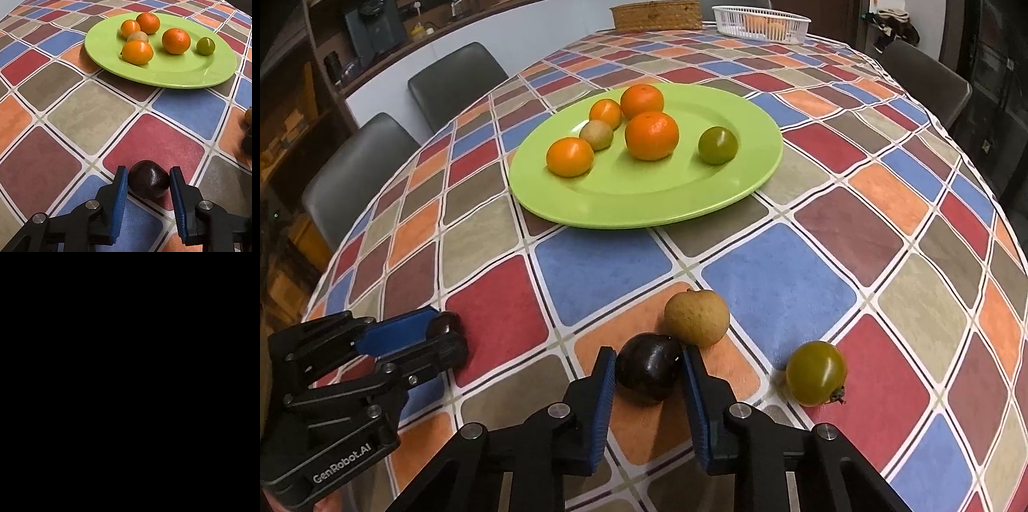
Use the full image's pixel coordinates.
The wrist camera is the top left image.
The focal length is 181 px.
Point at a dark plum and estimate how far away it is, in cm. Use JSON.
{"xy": [149, 183], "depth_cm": 11.6}
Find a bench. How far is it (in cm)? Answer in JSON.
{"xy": [80, 114], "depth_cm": 16.7}
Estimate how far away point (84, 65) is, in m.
0.21
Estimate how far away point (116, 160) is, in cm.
14.4
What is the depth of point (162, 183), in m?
0.12
